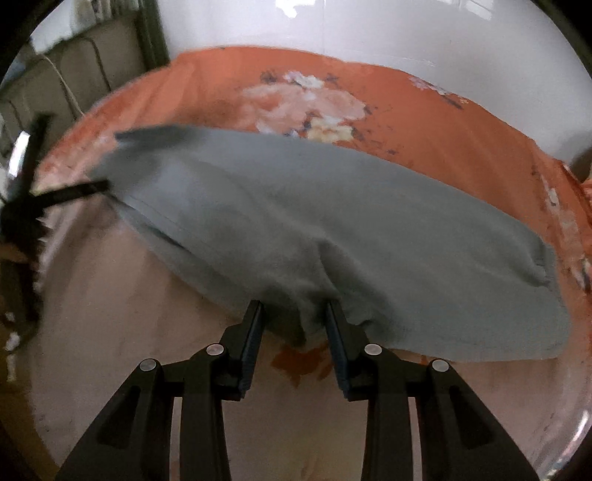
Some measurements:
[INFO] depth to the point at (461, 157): 242 mm.
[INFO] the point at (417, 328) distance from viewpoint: 133 mm.
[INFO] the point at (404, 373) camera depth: 70 mm.
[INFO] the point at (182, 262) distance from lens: 164 mm.
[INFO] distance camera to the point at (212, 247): 166 mm.
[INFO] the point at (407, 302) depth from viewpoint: 141 mm.
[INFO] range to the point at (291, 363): 127 mm.
